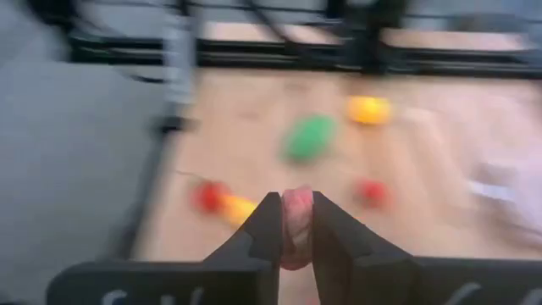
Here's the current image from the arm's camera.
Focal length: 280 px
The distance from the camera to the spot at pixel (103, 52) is 56.1 centimeters.
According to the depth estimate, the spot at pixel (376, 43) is 52.6 centimeters from the camera.
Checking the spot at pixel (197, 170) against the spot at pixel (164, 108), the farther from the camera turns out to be the spot at pixel (164, 108).
